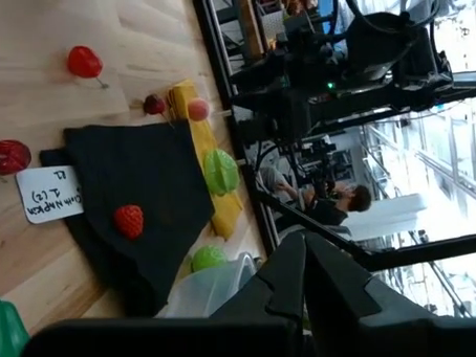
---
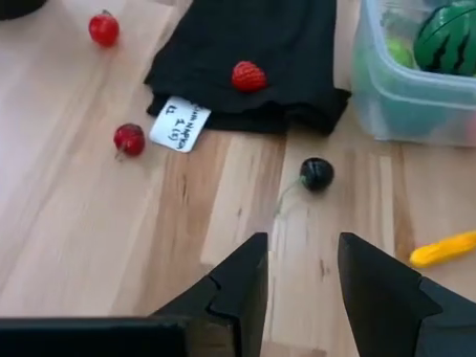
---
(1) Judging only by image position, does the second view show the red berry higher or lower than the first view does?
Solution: higher
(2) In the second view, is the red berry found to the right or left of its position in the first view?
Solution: right
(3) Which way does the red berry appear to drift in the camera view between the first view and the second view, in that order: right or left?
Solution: right
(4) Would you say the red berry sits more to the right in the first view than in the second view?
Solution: no
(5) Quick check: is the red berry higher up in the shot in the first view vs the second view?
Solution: no
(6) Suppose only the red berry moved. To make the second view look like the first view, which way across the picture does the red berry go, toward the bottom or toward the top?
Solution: toward the bottom
